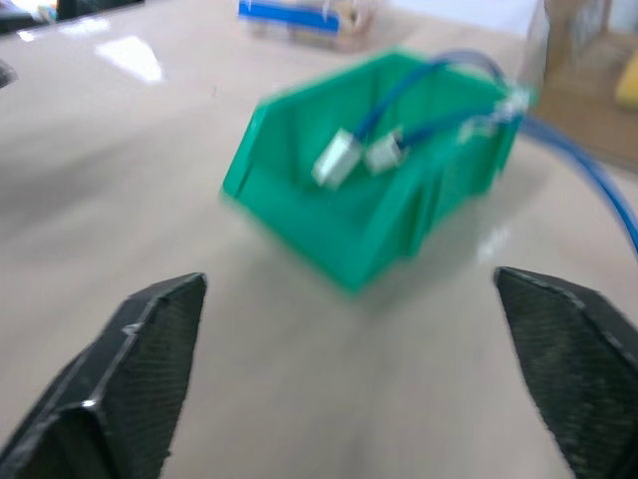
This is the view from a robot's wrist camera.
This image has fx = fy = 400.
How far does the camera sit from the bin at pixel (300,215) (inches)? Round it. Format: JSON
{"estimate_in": 9}
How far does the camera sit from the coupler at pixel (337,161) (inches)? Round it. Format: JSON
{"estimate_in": 11}
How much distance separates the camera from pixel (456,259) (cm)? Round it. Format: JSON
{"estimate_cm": 24}
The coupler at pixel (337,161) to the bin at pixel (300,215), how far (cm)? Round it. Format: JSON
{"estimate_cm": 7}
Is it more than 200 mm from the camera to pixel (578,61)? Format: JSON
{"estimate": true}
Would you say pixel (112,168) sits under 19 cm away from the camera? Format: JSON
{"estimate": false}
